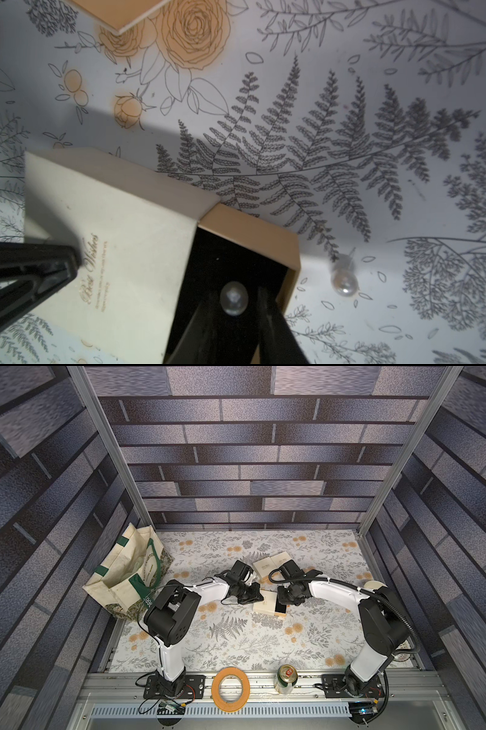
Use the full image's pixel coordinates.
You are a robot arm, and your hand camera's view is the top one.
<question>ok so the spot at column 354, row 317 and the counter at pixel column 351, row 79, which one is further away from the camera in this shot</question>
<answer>spot at column 354, row 317</answer>
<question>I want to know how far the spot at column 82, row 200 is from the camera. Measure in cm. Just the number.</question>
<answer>9.3</answer>
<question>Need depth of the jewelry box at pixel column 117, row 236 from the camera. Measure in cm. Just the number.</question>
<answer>9.3</answer>
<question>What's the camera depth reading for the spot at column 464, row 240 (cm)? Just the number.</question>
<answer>10.6</answer>
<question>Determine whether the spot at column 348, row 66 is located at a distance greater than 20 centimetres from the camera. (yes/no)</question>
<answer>No.</answer>
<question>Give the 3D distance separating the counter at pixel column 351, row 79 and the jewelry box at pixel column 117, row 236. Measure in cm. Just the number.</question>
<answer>13.0</answer>
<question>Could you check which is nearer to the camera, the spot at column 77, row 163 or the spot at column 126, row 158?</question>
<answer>spot at column 77, row 163</answer>
